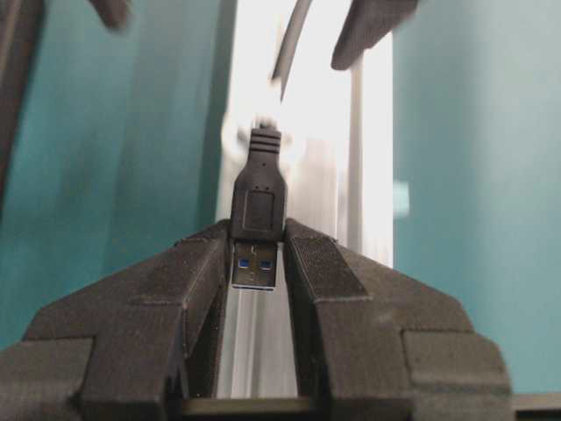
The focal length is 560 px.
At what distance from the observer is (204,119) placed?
22.4cm

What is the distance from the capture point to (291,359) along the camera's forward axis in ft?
0.59

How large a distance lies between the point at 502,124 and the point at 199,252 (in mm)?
157

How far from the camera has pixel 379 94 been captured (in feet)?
0.69

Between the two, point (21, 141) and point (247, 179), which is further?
point (21, 141)

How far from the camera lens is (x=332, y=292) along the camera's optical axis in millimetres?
91

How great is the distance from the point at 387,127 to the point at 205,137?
71 mm

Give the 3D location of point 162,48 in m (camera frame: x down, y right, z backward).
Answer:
(-0.066, -0.045, -0.234)

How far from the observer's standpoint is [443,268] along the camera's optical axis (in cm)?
20.6

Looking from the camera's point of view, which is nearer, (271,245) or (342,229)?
(271,245)

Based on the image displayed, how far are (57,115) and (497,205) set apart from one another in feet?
0.58

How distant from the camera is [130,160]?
0.718 ft

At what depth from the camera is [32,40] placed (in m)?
0.23

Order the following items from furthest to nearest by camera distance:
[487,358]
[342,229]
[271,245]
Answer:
[342,229] → [271,245] → [487,358]

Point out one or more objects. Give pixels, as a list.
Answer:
- thin black USB cable [259,200]

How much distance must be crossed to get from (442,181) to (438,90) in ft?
0.13

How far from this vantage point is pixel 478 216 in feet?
0.70

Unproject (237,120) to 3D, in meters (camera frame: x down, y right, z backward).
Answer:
(-0.028, -0.010, -0.179)
